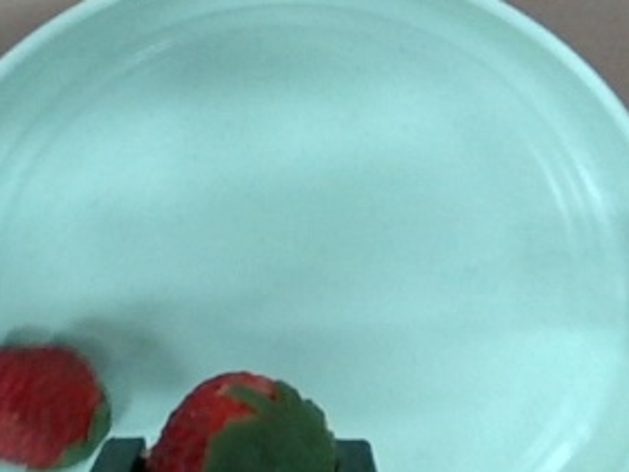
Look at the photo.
How far from the camera would you say the surface at (x=270, y=61) is (cm)? Reply in plain English. Answer: The surface at (x=270, y=61) appears at a camera distance of 21.2 cm.
Please determine how far apart the surface at (x=392, y=223) and the strawberry at pixel (x=243, y=470) are. Answer in cm. Reply in plain English. Answer: distance from the surface at (x=392, y=223) to the strawberry at pixel (x=243, y=470) is roughly 10.2 cm
Depth check: which is nearer the camera, the strawberry at pixel (x=243, y=470) or the surface at (x=535, y=118)? Reply in plain English. Answer: Of the surface at (x=535, y=118) and the strawberry at pixel (x=243, y=470), the one nearer the lens is the strawberry at pixel (x=243, y=470).
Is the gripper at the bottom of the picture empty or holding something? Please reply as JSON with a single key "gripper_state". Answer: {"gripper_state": "holding something"}
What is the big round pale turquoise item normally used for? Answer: It looks like a plate, which is normally used for serving or holding food.
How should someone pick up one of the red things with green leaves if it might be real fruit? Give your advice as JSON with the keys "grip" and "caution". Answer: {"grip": "hold it lightly around its sides", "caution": "avoid squeezing, since a real strawberry bruises easily"}
